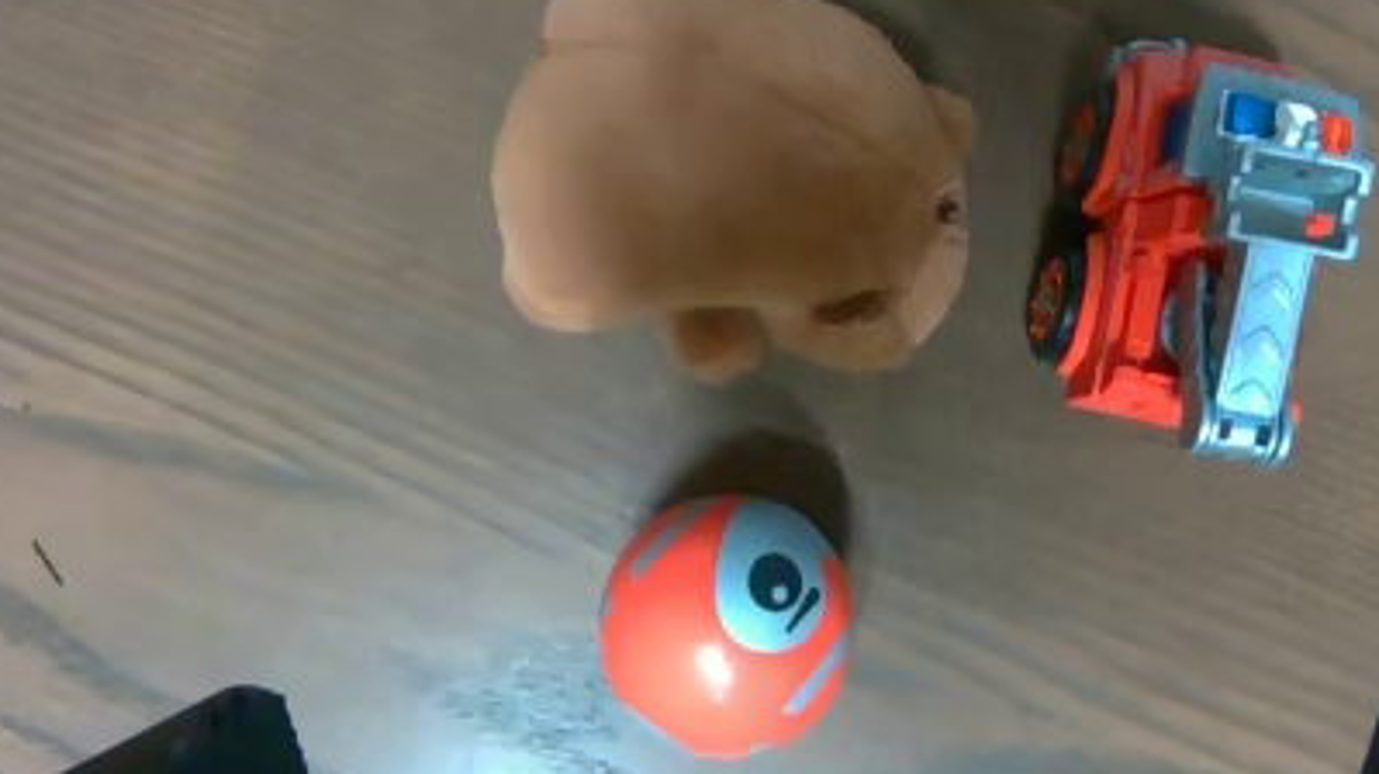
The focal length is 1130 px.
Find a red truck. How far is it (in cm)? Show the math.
Position in the image: (1204, 250)
Opposite edges: (1150, 423), (1243, 54)
Size in pixels = √((1243 - 1150)² + (423 - 54)²) = 381 px
Actual size ≈ 8.4 cm
Distance = focal length × actual size / size in pixels = 1130 × 8.4 / 381 = 24.9 cm
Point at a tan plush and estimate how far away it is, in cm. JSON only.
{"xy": [720, 160], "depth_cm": 21.6}
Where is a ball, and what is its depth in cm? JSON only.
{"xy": [727, 627], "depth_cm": 23.5}
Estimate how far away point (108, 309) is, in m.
0.29
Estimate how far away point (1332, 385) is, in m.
0.31
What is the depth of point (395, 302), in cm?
29.4
